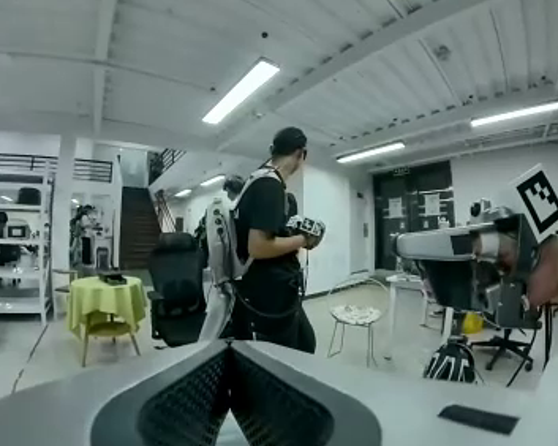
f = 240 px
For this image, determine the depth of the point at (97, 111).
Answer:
2315 mm
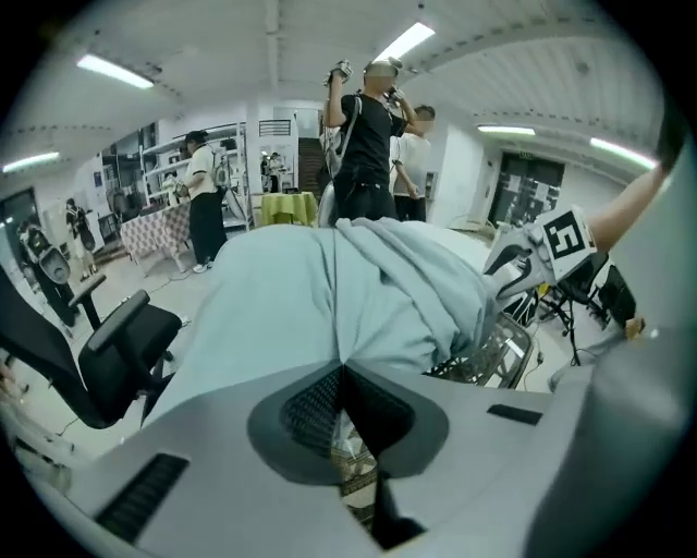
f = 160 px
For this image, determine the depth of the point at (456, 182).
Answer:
3099 mm
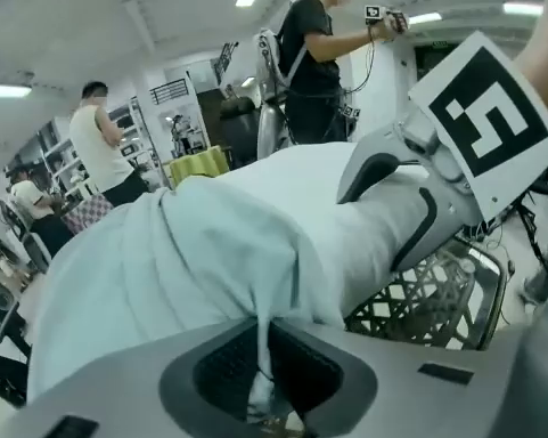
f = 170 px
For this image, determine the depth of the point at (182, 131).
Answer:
4881 mm
